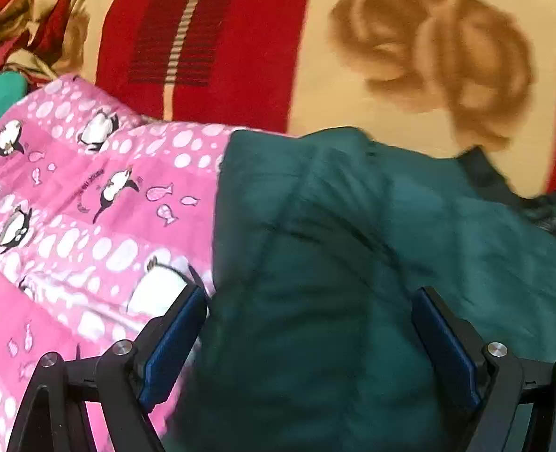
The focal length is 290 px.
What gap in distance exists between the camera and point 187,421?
87 mm

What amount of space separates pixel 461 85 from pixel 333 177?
167 millimetres

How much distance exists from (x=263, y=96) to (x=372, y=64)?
4.02 inches

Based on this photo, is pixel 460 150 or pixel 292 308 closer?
pixel 292 308

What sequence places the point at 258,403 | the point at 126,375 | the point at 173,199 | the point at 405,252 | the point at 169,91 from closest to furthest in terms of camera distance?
1. the point at 126,375
2. the point at 258,403
3. the point at 405,252
4. the point at 173,199
5. the point at 169,91

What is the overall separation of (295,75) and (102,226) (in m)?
0.20

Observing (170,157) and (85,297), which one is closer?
(85,297)

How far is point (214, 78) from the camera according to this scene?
0.824ft

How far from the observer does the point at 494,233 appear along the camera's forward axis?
128 mm

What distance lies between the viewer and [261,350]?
0.314 ft

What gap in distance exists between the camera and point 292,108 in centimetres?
24.1

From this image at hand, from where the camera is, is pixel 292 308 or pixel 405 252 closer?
pixel 292 308

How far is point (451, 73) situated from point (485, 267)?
0.17 m

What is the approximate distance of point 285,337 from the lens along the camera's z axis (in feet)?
0.32

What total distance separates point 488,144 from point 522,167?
0.04m

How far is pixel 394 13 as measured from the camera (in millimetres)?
184

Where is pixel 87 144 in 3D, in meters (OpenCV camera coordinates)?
(-0.200, -0.081, 0.244)

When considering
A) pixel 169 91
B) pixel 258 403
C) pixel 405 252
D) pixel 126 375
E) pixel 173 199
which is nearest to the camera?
pixel 126 375

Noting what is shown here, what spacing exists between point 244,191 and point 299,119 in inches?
5.41

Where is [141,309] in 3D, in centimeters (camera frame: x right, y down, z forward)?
(-7.6, 4.6, 14.2)

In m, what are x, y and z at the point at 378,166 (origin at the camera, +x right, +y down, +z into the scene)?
(0.066, -0.039, 0.179)

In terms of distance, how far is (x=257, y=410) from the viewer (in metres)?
0.09

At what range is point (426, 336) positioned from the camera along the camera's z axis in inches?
3.62
